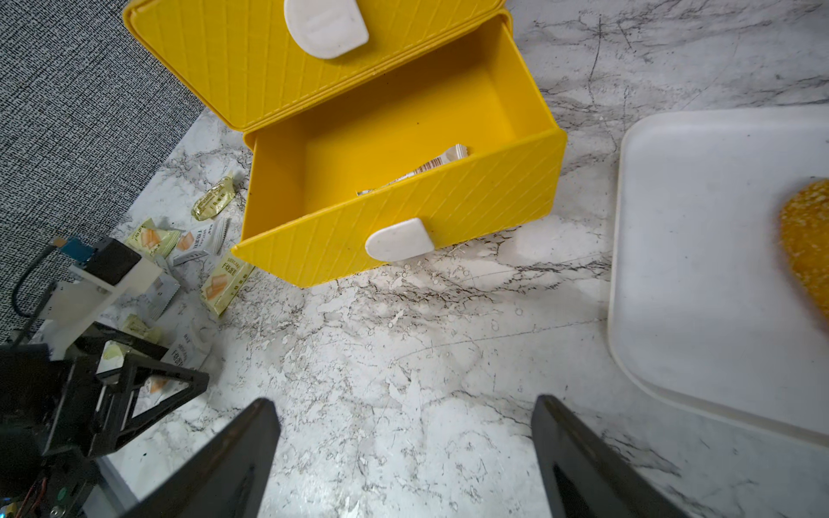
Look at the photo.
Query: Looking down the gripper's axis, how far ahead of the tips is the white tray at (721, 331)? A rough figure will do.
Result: ~9 centimetres.
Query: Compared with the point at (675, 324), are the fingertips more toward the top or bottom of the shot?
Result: Bottom.
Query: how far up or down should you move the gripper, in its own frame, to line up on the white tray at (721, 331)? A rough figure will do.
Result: 4 centimetres down.
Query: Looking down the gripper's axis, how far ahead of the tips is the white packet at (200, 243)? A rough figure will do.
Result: ~31 centimetres.
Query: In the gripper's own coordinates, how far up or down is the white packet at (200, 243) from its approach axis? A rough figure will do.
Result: 9 centimetres down.
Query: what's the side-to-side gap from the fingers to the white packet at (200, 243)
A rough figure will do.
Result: 29 centimetres to the left.
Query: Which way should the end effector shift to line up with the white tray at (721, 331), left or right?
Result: Right.
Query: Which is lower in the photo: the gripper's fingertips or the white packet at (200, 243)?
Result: The gripper's fingertips.
